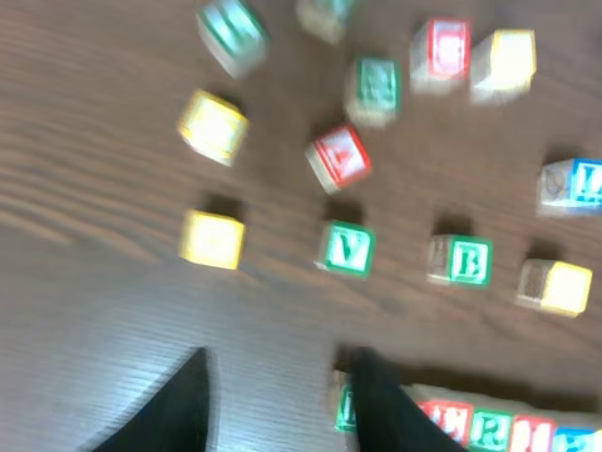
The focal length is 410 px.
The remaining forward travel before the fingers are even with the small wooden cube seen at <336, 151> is 193mm.
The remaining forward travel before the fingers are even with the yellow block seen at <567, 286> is 164mm.
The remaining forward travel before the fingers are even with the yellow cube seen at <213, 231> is 159mm.
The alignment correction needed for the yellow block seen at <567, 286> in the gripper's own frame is 203mm to the right and 90mm down.
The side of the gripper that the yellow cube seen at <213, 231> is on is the left.
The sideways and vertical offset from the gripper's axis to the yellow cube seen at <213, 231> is 39mm to the left and 44mm down.
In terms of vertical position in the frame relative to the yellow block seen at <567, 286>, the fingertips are further down.
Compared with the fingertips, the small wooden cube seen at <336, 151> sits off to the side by 40mm to the right.
